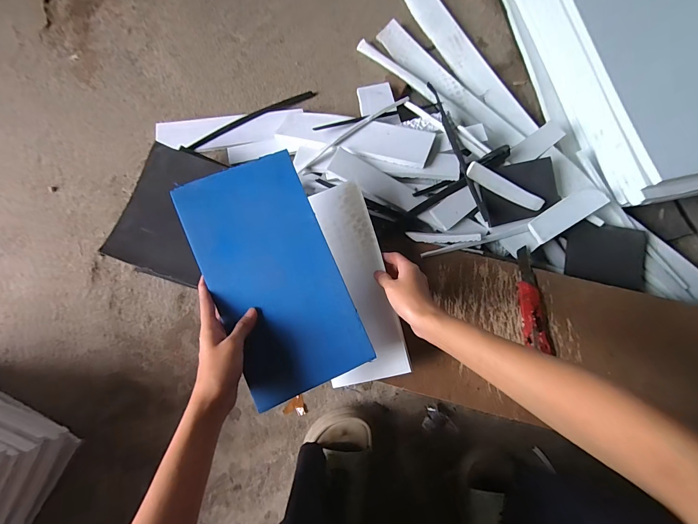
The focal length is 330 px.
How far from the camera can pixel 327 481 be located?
0.434 meters

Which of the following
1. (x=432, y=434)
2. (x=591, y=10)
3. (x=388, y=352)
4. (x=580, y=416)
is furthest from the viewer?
(x=591, y=10)

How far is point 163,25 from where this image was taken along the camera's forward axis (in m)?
0.725

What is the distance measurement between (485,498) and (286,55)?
0.873 meters

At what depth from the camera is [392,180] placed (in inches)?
21.81

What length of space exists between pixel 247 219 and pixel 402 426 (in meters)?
0.400

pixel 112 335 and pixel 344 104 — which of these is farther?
pixel 344 104

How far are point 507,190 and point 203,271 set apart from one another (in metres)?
0.462

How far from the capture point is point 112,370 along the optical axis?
539 millimetres

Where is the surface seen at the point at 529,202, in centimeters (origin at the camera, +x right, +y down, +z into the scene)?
(28.7, -9.4, 52.2)

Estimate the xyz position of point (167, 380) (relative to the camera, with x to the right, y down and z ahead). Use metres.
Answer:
(-0.298, 0.195, 0.540)

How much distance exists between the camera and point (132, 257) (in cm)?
51.0

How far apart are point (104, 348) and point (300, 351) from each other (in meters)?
0.384

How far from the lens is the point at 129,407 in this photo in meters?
0.522

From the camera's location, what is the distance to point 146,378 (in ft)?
1.752

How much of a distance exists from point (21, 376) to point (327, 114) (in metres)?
0.689

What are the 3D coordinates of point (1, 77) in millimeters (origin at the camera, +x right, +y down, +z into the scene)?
(-726, -386, 686)

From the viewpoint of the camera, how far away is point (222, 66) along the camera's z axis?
2.284 feet

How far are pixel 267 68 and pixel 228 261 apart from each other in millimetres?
508

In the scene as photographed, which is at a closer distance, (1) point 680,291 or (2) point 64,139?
(1) point 680,291

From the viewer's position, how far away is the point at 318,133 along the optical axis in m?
0.574

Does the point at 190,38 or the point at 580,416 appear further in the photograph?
the point at 190,38

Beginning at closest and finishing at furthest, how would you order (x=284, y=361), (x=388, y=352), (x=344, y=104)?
(x=284, y=361), (x=388, y=352), (x=344, y=104)
